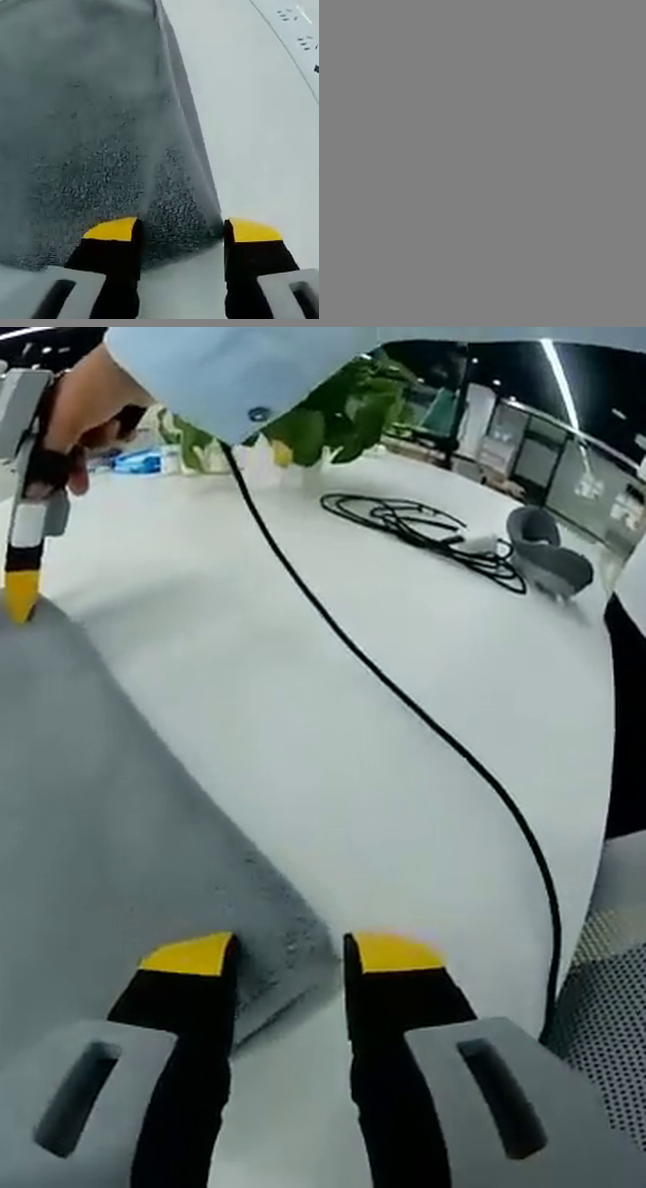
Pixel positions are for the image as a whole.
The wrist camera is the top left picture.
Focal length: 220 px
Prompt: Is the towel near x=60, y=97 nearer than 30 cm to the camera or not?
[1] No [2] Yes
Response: 2

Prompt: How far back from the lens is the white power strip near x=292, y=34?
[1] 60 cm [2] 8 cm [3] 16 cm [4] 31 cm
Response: 3

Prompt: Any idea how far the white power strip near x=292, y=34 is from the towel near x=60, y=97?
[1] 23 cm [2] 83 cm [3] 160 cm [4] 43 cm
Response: 1

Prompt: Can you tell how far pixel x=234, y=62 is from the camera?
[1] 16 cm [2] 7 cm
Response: 1

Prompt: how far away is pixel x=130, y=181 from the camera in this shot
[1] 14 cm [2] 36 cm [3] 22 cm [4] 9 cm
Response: 1

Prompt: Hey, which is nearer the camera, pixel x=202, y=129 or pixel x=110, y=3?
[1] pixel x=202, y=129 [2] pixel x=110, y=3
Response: 1

